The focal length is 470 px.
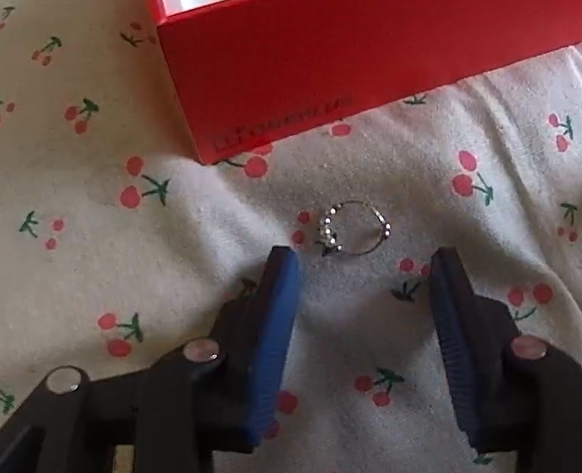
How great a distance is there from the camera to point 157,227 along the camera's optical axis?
0.119m

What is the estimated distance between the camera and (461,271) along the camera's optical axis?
0.103m

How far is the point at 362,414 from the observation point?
11.1 cm

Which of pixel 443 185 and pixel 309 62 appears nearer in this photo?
pixel 309 62

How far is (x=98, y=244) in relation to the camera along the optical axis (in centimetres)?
11.8

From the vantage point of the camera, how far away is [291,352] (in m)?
0.115

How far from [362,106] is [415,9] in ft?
0.127

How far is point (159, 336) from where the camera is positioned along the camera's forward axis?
0.113m

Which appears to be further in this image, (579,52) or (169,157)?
(579,52)

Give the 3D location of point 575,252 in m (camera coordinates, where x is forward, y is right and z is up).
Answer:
(0.122, 0.085, -0.008)

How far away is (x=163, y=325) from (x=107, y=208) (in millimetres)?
35

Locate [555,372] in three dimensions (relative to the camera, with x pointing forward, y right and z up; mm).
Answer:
(67, 43, -25)

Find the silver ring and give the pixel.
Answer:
(355,228)

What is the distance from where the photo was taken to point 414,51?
114 millimetres

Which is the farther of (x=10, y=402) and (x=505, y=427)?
(x=10, y=402)

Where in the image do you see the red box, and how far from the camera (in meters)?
[404,41], 0.108 meters

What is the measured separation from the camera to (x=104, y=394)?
8.0 cm

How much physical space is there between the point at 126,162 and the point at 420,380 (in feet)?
0.319
